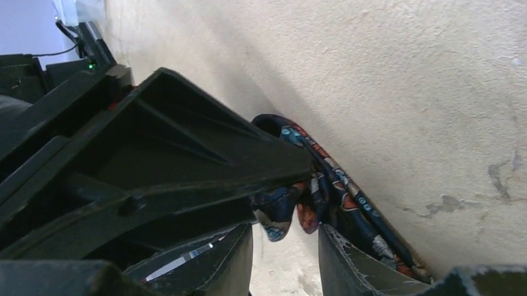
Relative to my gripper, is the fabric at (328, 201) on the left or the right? right
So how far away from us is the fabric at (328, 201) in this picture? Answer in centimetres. approx. 16.1 cm
